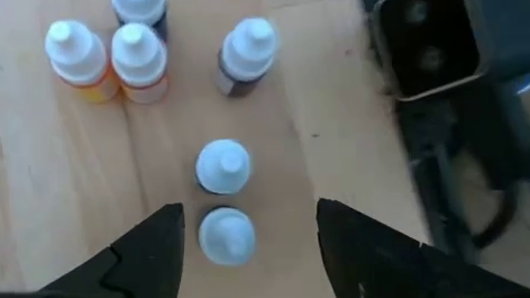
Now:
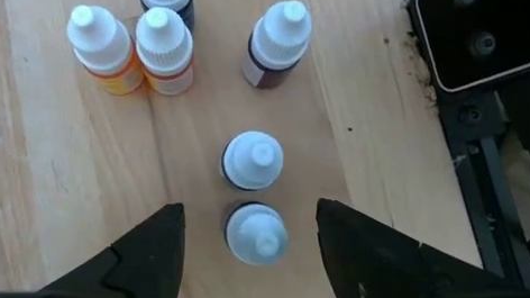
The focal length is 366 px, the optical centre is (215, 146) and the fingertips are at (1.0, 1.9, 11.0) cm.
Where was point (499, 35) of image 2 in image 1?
[443, 51]
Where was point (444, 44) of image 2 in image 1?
[398, 57]
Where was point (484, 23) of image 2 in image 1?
[430, 40]
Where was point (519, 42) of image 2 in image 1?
[458, 58]
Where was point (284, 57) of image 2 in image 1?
[252, 70]
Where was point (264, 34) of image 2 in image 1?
[233, 49]
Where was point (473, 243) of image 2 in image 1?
[430, 239]
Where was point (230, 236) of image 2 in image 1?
[202, 238]
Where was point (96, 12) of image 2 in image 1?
[73, 28]
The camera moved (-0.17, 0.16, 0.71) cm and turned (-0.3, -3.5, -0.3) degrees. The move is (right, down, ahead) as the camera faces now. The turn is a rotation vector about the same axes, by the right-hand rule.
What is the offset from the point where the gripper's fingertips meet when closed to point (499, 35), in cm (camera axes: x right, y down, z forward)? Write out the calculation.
Same point in image 1: (443, 51)
Lens distortion: small
Corrected for the turn = (443, 51) rotated by (0.3, 3.5, 0.3) degrees = (476, 46)
Disparity in x = 476 - 499 = -23 px
Pixels from centre = 476 - 215 = 261 px
Depth = (focal length × move right - pixels from centre × move ahead) / disparity = (366 × (-0.17) - 261 × 0.71) / (-23) = (-62.22 - 185.31) / (-23) = -247.53 / (-23) = 10.8 cm
Right of the camera = (x - centre x) × depth / focal length = (499 - 215) × 10.8 / 366 = 8.4 cm
Down from the camera = (y - centre y) × depth / focal length = (35 - 146) × 10.8 / 366 = -3.3 cm
Offset = (right, down, depth) - fingertips = (8.4, -3.3, 10.8) - (1.0, 1.9, 11.0) = (7.4, -5.2, -0.2) cm
Between the fingers? no
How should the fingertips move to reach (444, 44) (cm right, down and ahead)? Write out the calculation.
Same point in image 1: (398, 57)
Lens distortion: small
Corrected for the turn = (398, 57) rotated by (0.3, 3.5, 0.3) degrees = (428, 53)
Disparity in x = 428 - 444 = -16 px
Pixels from centre = 428 - 215 = 213 px
Depth = (focal length × move right - pixels from centre × move ahead) / disparity = (366 × (-0.17) - 213 × 0.71) / (-16) = (-62.22 - 151.23) / (-16) = -213.45 / (-16) = 13.3 cm
Right of the camera = (x - centre x) × depth / focal length = (444 - 215) × 13.3 / 366 = 8.3 cm
Down from the camera = (y - centre y) × depth / focal length = (44 - 146) × 13.3 / 366 = -3.7 cm
Offset = (right, down, depth) - fingertips = (8.3, -3.7, 13.3) - (1.0, 1.9, 11.0) = (7.3, -5.6, 2.3) cm
Between the fingers? no
